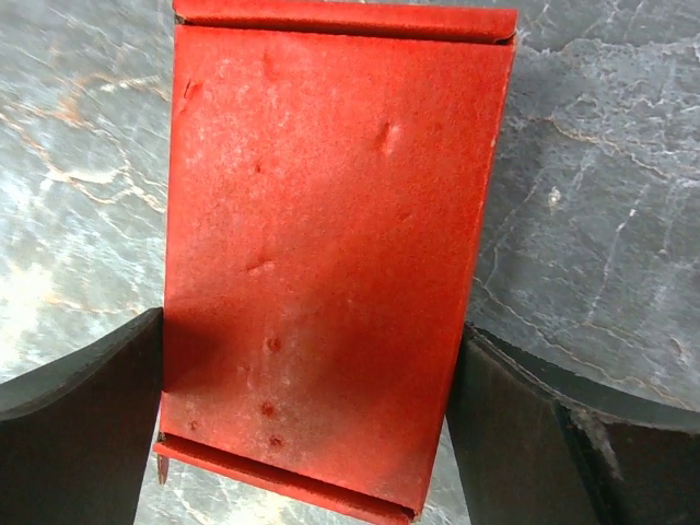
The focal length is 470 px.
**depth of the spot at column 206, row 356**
about 0.128 metres

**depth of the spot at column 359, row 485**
about 0.128 metres

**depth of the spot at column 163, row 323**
about 0.130 metres

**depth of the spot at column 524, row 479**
about 0.091 metres

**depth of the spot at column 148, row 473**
about 0.197 metres

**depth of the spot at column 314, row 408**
about 0.125 metres

